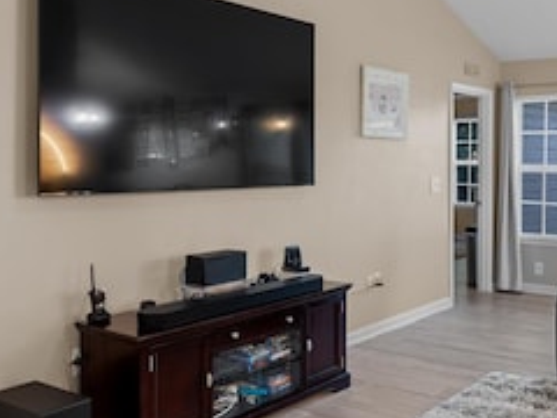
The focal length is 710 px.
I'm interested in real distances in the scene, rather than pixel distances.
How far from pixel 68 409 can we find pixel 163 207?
1211 millimetres

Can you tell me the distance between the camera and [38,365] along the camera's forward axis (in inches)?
130

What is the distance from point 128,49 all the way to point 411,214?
308 centimetres

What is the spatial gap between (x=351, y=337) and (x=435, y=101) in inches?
86.1

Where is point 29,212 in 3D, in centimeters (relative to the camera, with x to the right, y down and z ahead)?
(-107, 0, 322)

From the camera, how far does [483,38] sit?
6578 mm

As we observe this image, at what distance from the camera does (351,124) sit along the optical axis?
197 inches

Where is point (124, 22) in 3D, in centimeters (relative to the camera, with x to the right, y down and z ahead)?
(-71, -88, 335)

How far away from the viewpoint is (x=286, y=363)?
3908 millimetres

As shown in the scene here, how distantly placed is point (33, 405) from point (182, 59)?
1732 millimetres

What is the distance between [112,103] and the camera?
3338 millimetres

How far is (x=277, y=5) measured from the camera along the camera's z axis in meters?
4.36

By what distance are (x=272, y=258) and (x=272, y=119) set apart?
87 centimetres

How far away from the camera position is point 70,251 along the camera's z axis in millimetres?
3389

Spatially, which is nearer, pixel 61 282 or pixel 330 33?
pixel 61 282

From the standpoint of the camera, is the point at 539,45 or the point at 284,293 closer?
the point at 284,293

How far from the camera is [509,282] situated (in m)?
7.07

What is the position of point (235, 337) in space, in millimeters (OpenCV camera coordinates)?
(-191, 620, 3542)

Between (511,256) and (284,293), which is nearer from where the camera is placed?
(284,293)

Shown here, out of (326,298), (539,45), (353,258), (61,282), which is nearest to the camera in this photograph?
(61,282)

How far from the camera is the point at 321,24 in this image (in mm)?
4696

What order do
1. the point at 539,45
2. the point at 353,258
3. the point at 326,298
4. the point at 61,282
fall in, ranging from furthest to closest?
the point at 539,45 > the point at 353,258 > the point at 326,298 > the point at 61,282

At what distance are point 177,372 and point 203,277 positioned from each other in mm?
503
